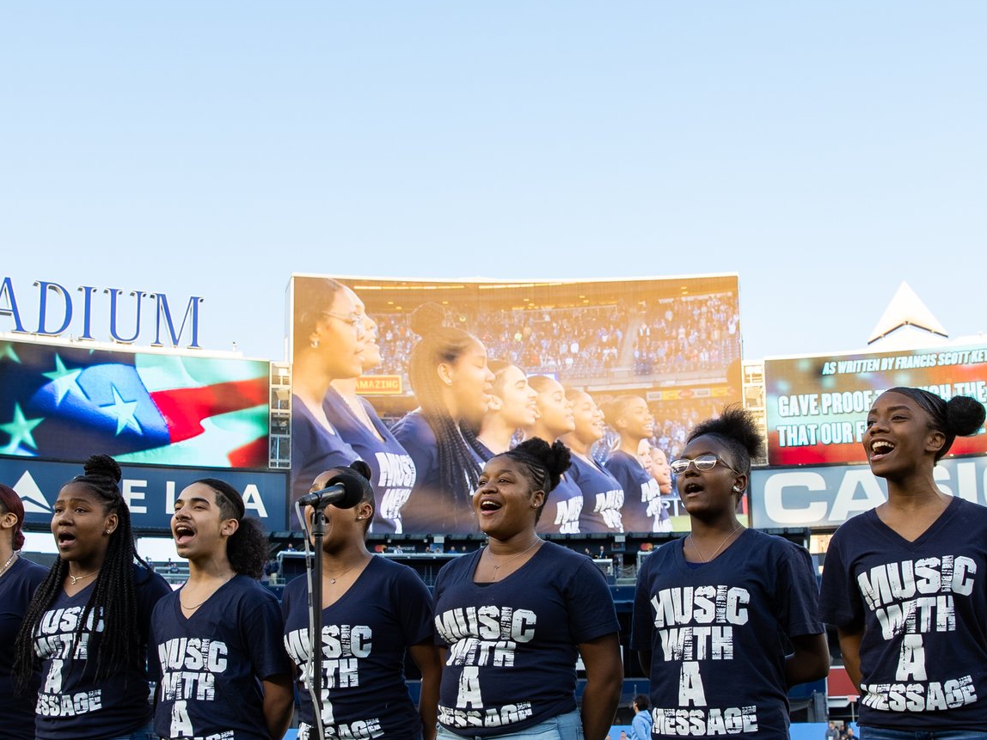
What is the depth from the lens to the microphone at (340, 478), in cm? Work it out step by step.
Edges: (300, 498), (371, 503)
True size across the line of sight ≈ 22.3 cm
Size in pixels = √((371 - 300)² + (503 - 498)²) = 71 px
Focal length ≈ 1340 px
Depth = focal length · true size / size in pixels = 1340 · 22.3 / 71 = 420.9 cm
